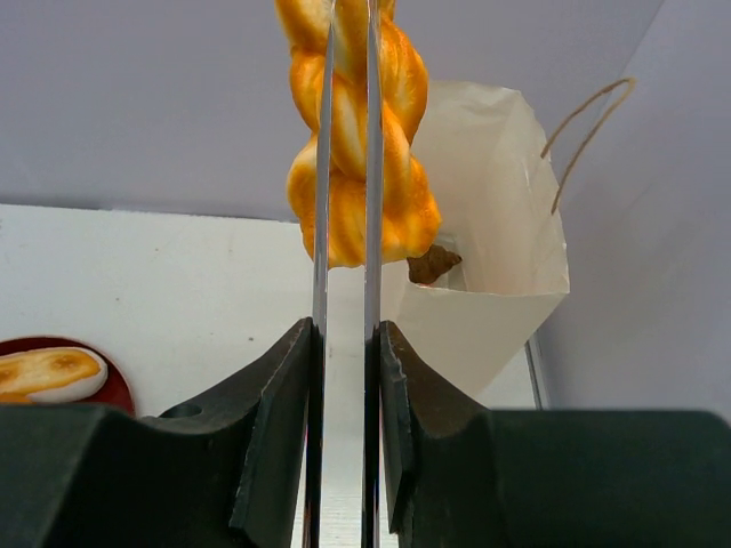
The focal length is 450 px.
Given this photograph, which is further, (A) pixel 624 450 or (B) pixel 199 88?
(B) pixel 199 88

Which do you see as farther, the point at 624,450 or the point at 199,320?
the point at 199,320

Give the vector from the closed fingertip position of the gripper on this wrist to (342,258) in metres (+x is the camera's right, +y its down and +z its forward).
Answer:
(-0.004, -0.026, 0.039)

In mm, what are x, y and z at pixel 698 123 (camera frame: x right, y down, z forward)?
(312, -147, 416)

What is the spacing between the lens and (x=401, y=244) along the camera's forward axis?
0.182 metres

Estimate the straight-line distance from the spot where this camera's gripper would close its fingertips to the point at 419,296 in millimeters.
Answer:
185

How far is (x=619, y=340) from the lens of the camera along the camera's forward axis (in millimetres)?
512

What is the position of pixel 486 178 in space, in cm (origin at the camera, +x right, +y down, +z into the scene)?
(14.6, -12.4, 54.5)

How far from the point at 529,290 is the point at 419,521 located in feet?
1.232

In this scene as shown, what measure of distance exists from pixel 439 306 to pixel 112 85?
51.5 centimetres

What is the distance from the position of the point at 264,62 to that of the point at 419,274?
0.344m

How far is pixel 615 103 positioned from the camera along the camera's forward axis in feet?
1.735

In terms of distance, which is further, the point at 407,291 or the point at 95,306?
the point at 95,306

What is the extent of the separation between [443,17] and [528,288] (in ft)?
1.027

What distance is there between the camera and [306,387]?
128 mm

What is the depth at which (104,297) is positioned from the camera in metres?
0.646

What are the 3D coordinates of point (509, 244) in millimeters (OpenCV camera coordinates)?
(159, -39, 492)

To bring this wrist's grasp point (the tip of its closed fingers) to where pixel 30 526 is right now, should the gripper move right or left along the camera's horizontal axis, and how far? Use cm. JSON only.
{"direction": "left", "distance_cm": 1.6}

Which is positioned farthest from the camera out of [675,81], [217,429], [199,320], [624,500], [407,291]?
[199,320]

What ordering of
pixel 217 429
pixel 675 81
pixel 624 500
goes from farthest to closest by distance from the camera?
pixel 675 81 > pixel 217 429 > pixel 624 500

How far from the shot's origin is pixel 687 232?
1.387 ft

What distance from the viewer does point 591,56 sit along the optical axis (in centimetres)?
51.7

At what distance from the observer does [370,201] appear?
6.00 inches

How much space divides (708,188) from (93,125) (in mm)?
731

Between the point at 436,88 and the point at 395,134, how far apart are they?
0.356m

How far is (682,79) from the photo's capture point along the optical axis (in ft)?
1.434

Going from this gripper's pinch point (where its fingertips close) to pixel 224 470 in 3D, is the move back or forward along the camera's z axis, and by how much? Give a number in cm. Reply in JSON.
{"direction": "back", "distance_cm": 9.2}
